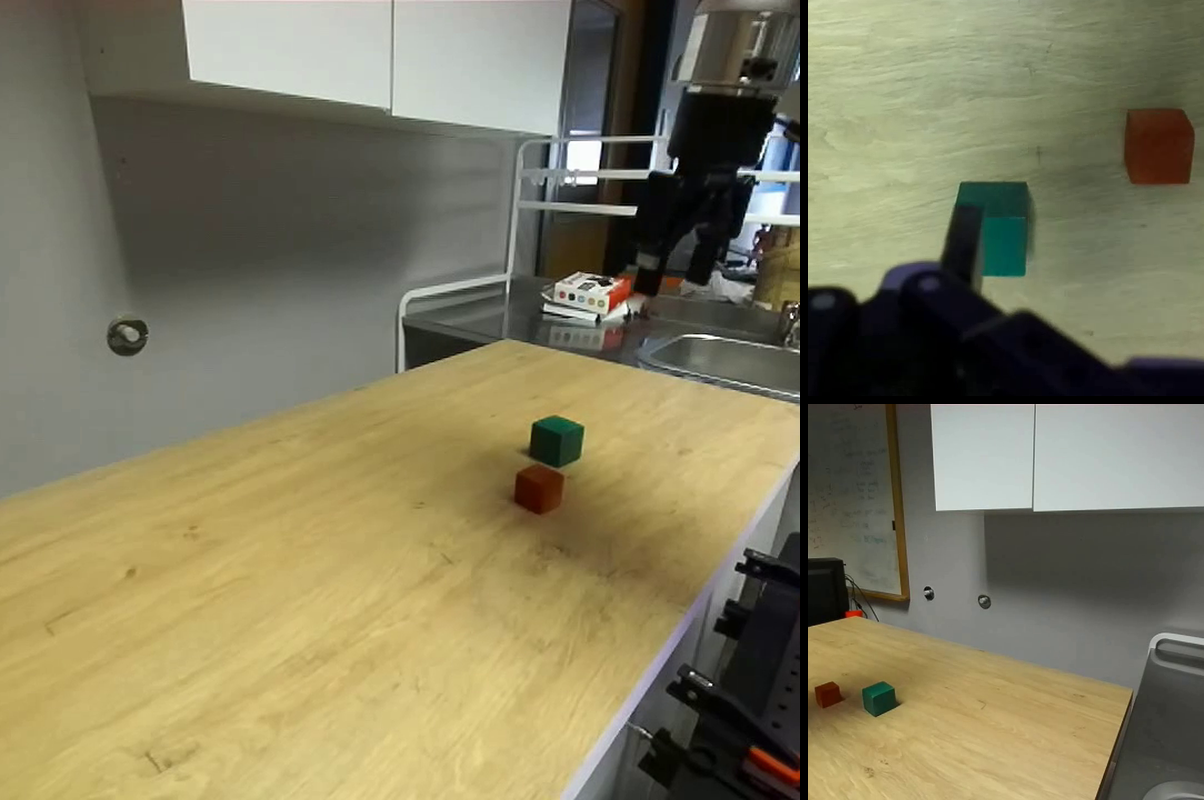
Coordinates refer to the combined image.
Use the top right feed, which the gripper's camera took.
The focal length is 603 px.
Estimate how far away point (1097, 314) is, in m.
0.511
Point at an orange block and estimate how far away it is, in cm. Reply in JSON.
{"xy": [1159, 146], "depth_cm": 40.1}
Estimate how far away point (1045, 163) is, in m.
0.441
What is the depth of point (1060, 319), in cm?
51.4
